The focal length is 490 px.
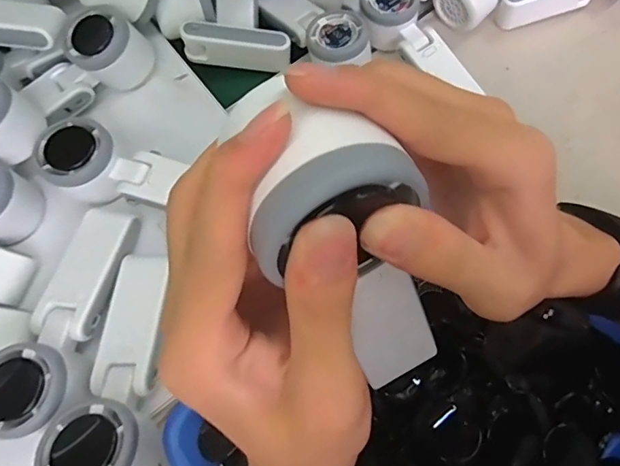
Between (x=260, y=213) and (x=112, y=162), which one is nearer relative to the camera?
(x=260, y=213)

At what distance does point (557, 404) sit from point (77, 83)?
1.568ft

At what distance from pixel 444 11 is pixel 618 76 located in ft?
0.618

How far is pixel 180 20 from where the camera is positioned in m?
0.494

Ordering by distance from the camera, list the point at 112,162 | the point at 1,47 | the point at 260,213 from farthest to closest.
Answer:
the point at 1,47, the point at 112,162, the point at 260,213

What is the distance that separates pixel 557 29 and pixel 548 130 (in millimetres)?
126

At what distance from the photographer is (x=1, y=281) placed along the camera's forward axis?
16.48 inches

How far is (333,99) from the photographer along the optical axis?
0.145 meters

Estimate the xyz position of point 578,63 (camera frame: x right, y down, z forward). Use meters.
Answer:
(0.276, -0.174, 0.459)

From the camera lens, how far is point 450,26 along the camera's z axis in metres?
0.489

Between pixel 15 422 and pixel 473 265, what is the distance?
323mm

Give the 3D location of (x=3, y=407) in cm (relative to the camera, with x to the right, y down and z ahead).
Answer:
(-19.2, 10.9, 35.2)

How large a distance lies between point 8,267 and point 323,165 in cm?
37.5

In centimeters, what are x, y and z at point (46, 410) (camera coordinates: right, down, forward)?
(-16.5, 11.2, 34.9)

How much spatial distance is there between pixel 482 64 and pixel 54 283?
430mm

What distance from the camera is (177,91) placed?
1.565 feet

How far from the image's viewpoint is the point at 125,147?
442 millimetres

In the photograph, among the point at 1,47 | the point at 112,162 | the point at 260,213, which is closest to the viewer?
the point at 260,213

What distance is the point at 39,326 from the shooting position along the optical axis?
390 millimetres

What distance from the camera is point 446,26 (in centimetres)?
49.2

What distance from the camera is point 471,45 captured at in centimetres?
48.4
